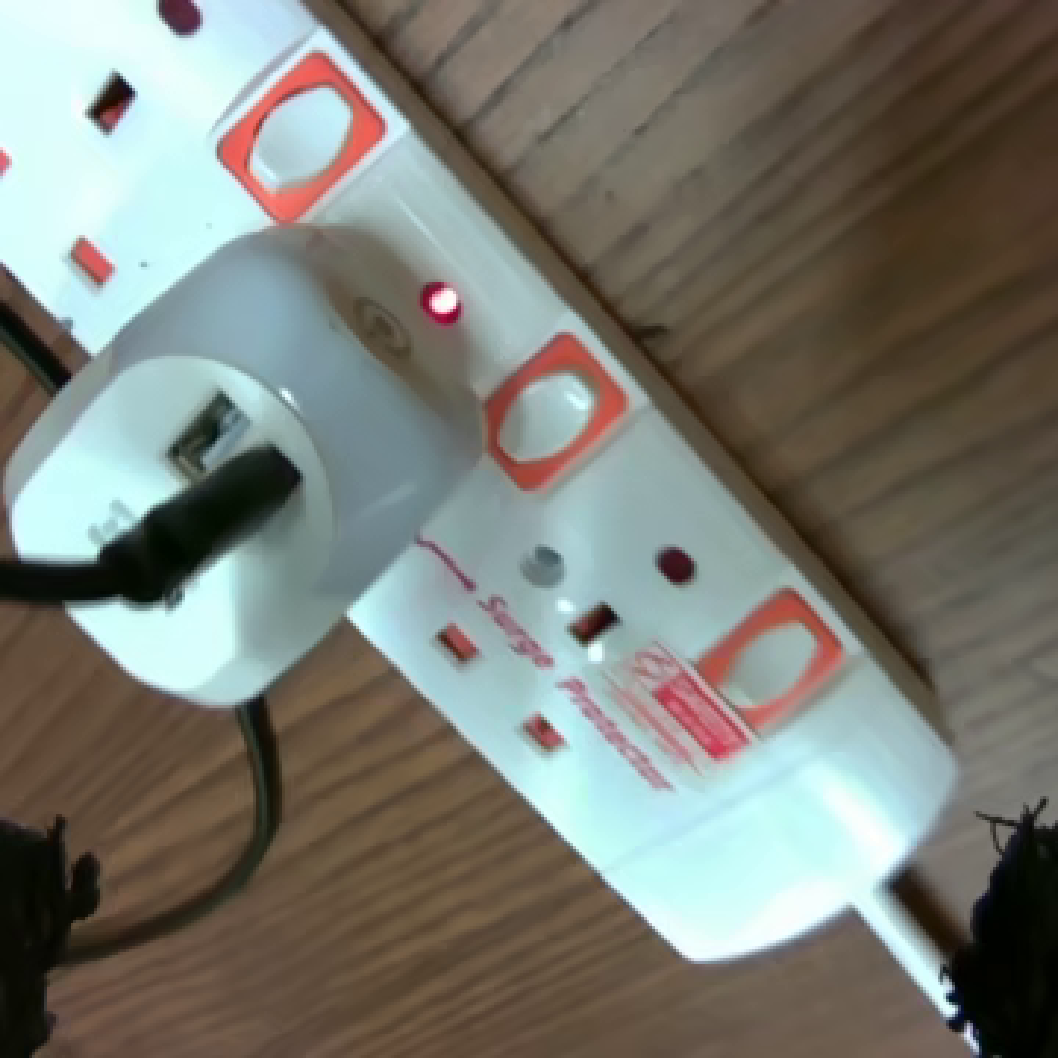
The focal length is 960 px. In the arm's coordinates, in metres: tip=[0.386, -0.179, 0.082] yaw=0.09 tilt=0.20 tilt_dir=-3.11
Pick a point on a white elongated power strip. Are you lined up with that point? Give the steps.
White elongated power strip: at (621, 627)
Going straight down, the gripper lands at: (613, 580)
Offset right in the picture: about 0.002 m
Offset up in the picture: about -0.009 m
Picture right, in the arm's axes = (cos(yaw), sin(yaw)) = (cos(0.09), sin(0.09)) = (0.996, 0.090)
Picture up, in the arm's axes = (-sin(yaw), cos(yaw)) = (-0.090, 0.996)
Move = offset right * picture right + offset up * picture up = 0.002 * (0.996, 0.090) + (-0.009) * (-0.090, 0.996) = (0.003, -0.009) m
New position = tip + move = (0.386, -0.179) + (0.003, -0.009) = (0.389, -0.188) m
Distance to move = sqrt(0.003^2 + (-0.009)^2) = 0.009 m
Lined up (within 0.02 m)? 0.009 < 0.02, so yes
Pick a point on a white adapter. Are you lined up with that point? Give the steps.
White adapter: at (283, 351)
Going straight down, the gripper lands at: (613, 580)
Offset right in the picture: about -0.037 m
Offset up in the picture: about 0.043 m
Picture right, in the arm's axes = (cos(yaw), sin(yaw)) = (cos(0.09), sin(0.09)) = (0.996, 0.090)
Picture up, in the arm's axes = (-sin(yaw), cos(yaw)) = (-0.090, 0.996)
Move = offset right * picture right + offset up * picture up = -0.037 * (0.996, 0.090) + 0.043 * (-0.090, 0.996) = (-0.041, 0.039) m
New position = tip + move = (0.386, -0.179) + (-0.041, 0.039) = (0.345, -0.140) m
Distance to move = sqrt((-0.041)^2 + 0.039^2) = 0.057 m
Lined up (within 0.02 m)? 0.057 >= 0.02, so no
